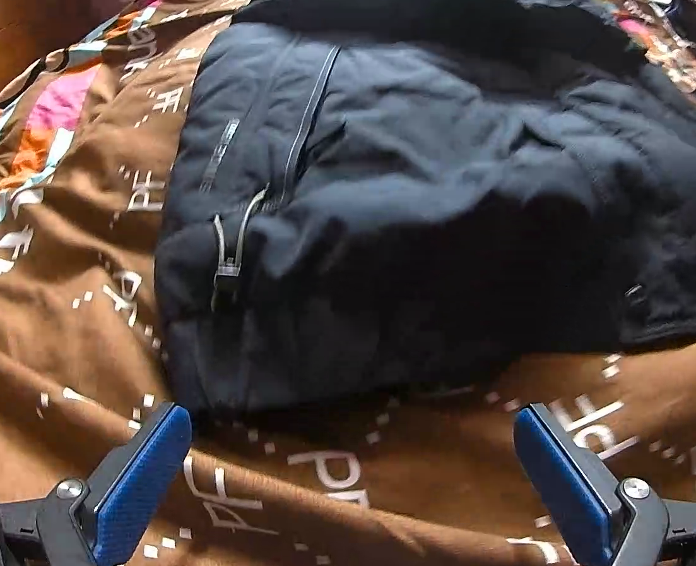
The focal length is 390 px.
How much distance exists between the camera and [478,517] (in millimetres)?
114

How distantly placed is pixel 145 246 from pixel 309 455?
0.531 ft

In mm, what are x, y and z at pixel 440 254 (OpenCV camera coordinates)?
(35, -11, 146)

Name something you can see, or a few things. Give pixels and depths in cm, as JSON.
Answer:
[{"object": "large dark navy padded jacket", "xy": [421, 183], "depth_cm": 16.4}]

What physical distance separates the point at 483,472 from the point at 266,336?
9.6 cm

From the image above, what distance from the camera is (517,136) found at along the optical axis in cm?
19.0

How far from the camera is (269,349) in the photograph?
0.468ft

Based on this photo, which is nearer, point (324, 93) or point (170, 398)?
point (170, 398)

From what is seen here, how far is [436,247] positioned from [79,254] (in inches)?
8.53

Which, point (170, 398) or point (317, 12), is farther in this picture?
point (317, 12)

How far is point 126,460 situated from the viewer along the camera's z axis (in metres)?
0.076

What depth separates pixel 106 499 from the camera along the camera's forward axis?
0.202ft

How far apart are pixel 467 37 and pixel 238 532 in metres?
0.392

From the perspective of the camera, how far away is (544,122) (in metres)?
0.199

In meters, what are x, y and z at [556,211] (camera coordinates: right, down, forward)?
(0.088, -0.031, 0.147)

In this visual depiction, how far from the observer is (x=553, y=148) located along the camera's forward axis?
0.168 metres

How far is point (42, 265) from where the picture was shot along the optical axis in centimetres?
20.6
